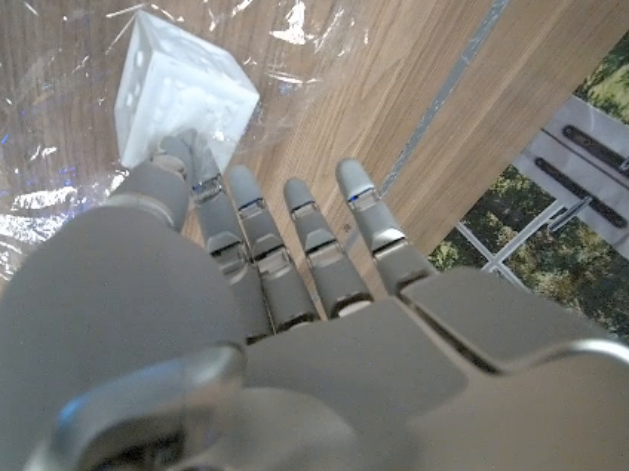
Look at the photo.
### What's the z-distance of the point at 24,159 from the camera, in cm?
16.1 cm.

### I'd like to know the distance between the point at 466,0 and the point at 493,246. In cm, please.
I'd say 39.6 cm.

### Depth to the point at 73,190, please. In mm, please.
That's 190 mm.

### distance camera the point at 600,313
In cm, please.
I'd say 49.7 cm.

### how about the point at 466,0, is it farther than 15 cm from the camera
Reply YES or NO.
YES

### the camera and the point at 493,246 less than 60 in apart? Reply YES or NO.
YES

